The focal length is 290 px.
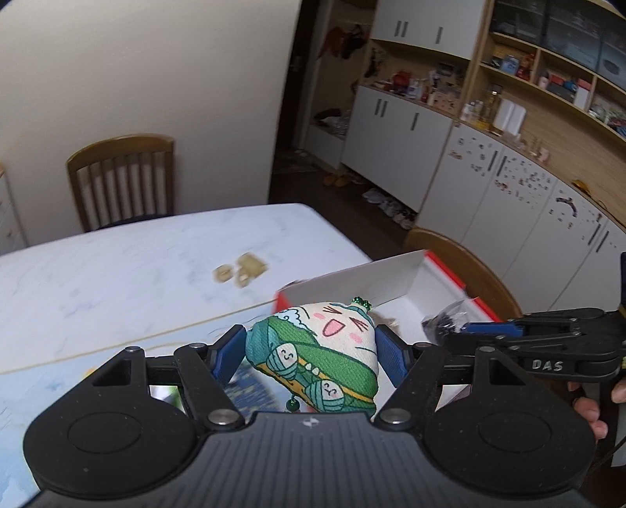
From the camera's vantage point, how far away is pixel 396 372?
0.110 metres

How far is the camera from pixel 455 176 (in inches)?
70.40

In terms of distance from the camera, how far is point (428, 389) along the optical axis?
0.231 feet

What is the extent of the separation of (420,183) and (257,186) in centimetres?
126.9

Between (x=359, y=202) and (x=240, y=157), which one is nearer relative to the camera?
(x=240, y=157)

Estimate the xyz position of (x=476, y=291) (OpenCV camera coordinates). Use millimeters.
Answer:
(401, 75, 622)

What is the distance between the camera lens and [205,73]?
37.34 inches

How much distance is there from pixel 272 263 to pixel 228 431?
48.1 cm

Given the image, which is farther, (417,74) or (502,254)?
(417,74)

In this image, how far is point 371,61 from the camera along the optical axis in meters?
2.115

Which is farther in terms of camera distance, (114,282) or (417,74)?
(417,74)

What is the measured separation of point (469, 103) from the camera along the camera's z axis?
1.580 metres

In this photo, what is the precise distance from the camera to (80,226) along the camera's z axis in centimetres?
98.1

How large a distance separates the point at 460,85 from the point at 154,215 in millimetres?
2268

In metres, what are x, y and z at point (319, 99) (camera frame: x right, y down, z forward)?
(0.100, -1.720, 2.800)

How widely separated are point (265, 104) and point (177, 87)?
1.369 feet

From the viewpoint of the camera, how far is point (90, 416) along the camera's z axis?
4.8 cm
